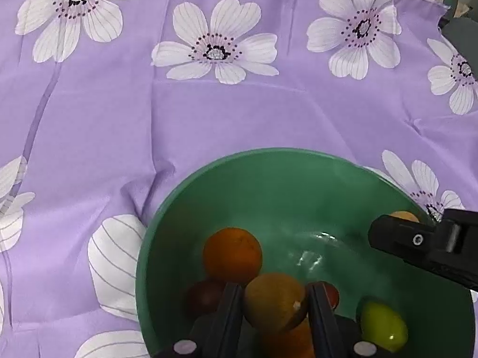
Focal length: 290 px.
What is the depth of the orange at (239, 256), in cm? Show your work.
Real span ≈ 4.1 cm
Edge pixels: (202, 251), (261, 259)
Apparent span = √((261 − 202)² + (259 − 251)²) = 60 px
Distance from the camera = focal length × real span ÷ apparent span = 290 × 4.1 ÷ 60 = 19.8 cm
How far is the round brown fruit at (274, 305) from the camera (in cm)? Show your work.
Real span ≈ 2.5 cm
Edge pixels: (273, 272), (275, 333)
Apparent span = √((275 − 273)² + (333 − 272)²) = 61 px
Distance from the camera = focal length × real span ÷ apparent span = 290 × 2.5 ÷ 61 = 11.9 cm
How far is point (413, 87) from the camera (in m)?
0.546
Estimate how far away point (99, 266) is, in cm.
17.0
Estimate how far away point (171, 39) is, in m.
0.411
